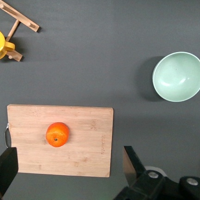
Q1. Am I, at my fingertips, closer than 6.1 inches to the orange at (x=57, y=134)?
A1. nope

